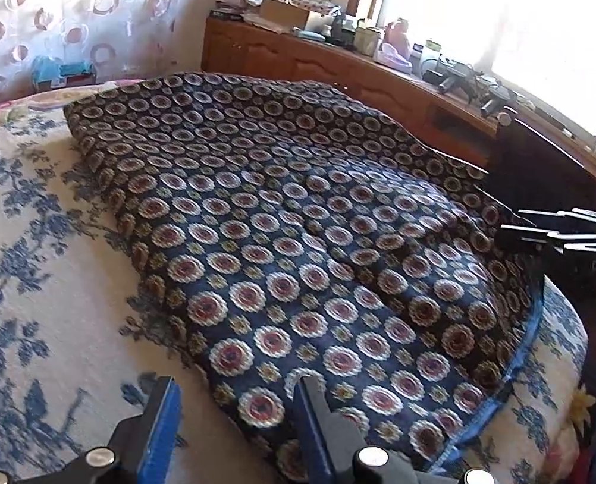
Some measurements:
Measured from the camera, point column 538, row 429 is 15.2 cm away.
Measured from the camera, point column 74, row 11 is 134.5 cm away.
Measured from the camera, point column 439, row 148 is 122.4 cm away.
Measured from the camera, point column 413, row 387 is 14.5 cm away.
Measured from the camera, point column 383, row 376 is 14.6 cm away.
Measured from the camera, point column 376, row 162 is 31.1 cm away.
